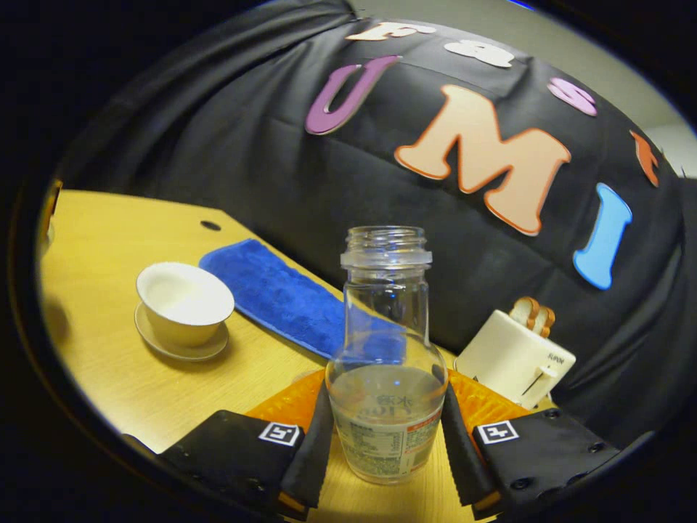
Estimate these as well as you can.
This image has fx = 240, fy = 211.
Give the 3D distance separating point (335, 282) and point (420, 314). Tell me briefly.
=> Close to 17.0 inches.
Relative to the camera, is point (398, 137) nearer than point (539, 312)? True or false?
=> False.
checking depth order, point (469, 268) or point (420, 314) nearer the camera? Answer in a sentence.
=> Point (420, 314) is closer.
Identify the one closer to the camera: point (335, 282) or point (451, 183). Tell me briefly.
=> point (451, 183)
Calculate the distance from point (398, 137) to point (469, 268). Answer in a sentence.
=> They're about 13.9 inches apart.
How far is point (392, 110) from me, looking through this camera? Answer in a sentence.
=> Point (392, 110) sits about 17.3 inches away.
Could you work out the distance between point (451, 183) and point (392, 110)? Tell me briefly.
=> Approximately 10.3 inches.
